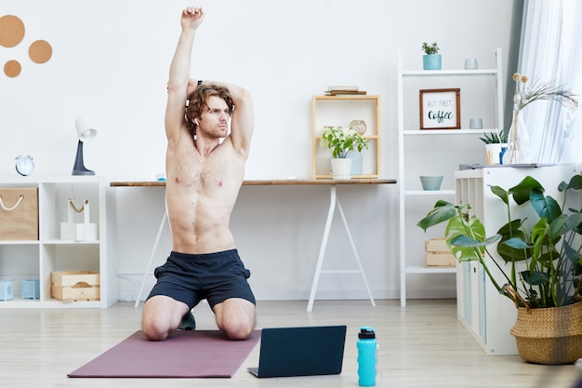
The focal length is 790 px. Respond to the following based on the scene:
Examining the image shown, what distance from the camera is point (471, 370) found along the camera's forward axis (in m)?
2.84

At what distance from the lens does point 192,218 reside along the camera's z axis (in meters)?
3.60

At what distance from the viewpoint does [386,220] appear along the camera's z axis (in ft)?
16.1

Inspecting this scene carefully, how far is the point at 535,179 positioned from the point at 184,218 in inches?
60.9

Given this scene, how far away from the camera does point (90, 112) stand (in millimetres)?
4941

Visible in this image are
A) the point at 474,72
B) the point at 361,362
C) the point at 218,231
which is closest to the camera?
the point at 361,362

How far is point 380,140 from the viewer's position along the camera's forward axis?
4.84 metres

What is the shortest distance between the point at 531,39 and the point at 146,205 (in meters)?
2.49

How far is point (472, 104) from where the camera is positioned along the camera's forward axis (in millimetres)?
4852

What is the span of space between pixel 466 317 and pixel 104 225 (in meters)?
2.18

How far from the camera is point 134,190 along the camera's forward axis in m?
4.98

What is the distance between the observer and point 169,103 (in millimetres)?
3662

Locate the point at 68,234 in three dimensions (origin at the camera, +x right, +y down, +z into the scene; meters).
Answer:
(-1.33, 0.24, 4.71)

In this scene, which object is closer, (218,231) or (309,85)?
(218,231)

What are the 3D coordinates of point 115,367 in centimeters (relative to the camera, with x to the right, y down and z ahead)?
(-65, 64, 290)

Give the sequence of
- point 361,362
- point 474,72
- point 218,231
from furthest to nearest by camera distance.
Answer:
point 474,72
point 218,231
point 361,362

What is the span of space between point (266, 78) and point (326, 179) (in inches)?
29.0

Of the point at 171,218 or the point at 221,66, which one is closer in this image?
the point at 171,218

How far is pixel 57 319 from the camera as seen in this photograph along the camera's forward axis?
4.21m

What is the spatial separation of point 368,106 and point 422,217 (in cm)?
76

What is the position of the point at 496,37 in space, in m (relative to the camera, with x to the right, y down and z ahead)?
(1.27, -0.96, 4.83)

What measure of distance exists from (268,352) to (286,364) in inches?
3.4
